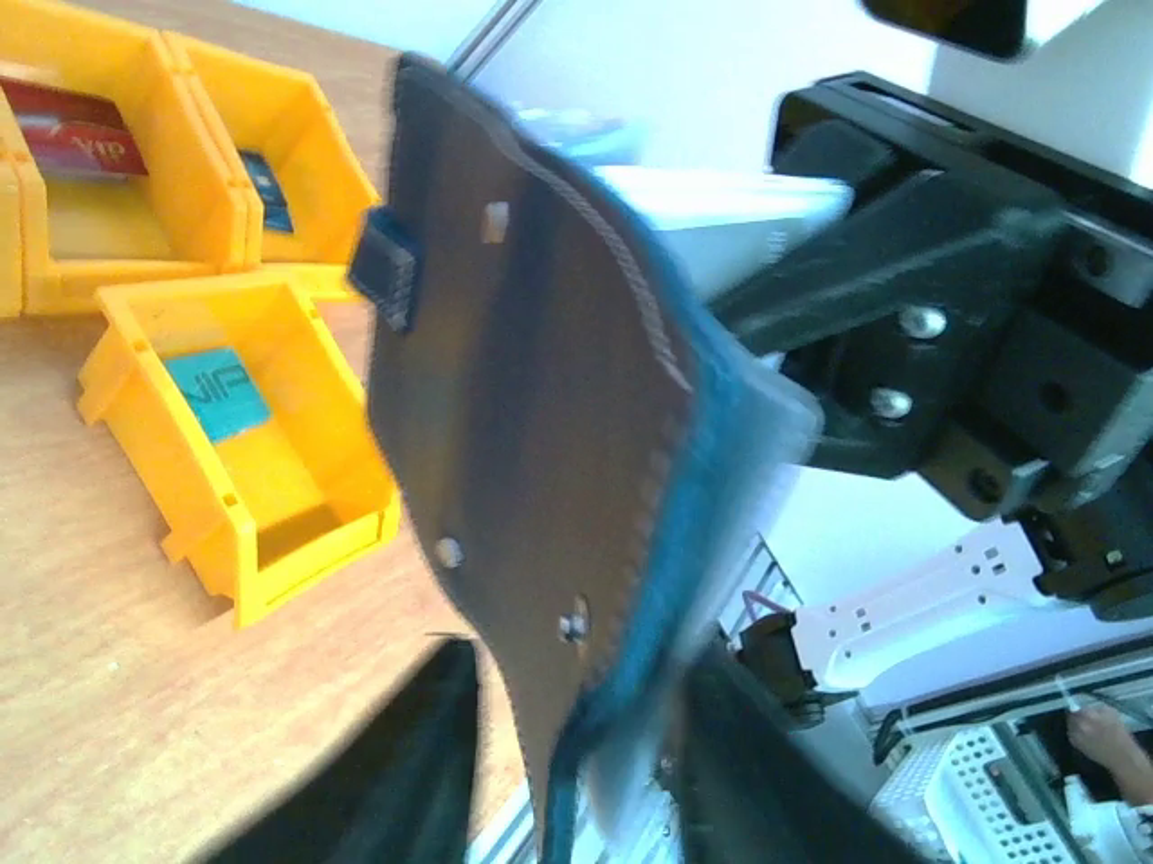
max dimension of the yellow bin at pixel (271,508) (centimeters) = 18
the yellow bin at pixel (271,508)_width (centimeters) = 13
measured distance the yellow bin at pixel (271,508) to the red card at pixel (78,134) (centimeters) = 27
